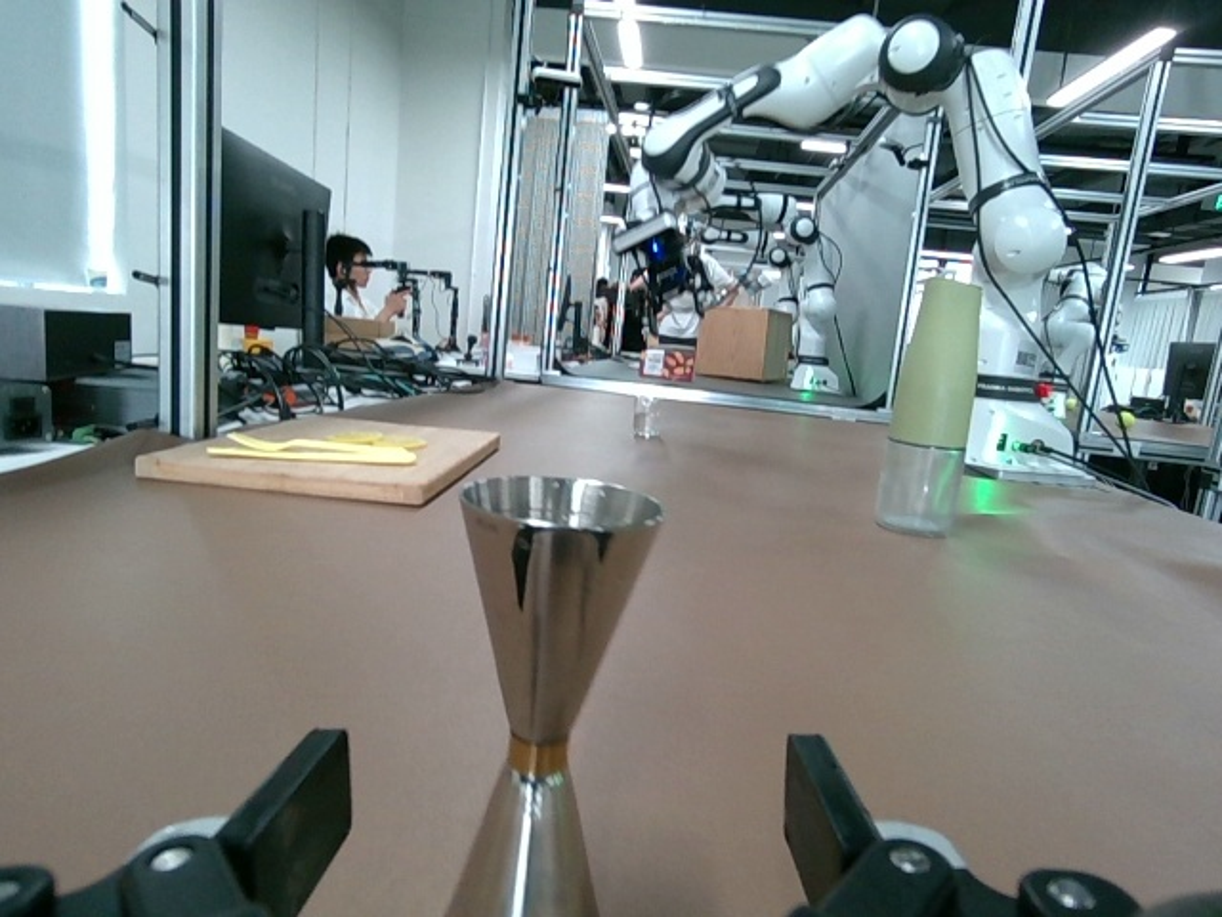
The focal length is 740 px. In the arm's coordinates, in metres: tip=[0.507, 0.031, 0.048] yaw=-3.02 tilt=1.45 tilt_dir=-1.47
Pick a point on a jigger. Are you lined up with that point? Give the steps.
Jigger: at (547, 631)
Going straight down, the gripper lands at: (571, 747)
Gap right in the picture ≈ -0.007 m
Gap up in the picture ≈ -0.001 m
Picture right, in the arm's axes = (cos(yaw), sin(yaw)) = (cos(-3.02), sin(-3.02)) = (-0.993, -0.121)
Picture up, in the arm's axes = (-sin(yaw), cos(yaw)) = (0.121, -0.993)
Move = gap right · picture right + gap up · picture up = -0.007 · (-0.993, -0.121) + (-0.001) · (0.121, -0.993) = (0.007, 0.002) m
New position = tip + move = (0.507, 0.031) + (0.007, 0.002) = (0.514, 0.033) m
Distance to move = √(0.007² + 0.002²) = 0.007 m
Lined up (within 0.02 m)? 0.007 < 0.02, so yes
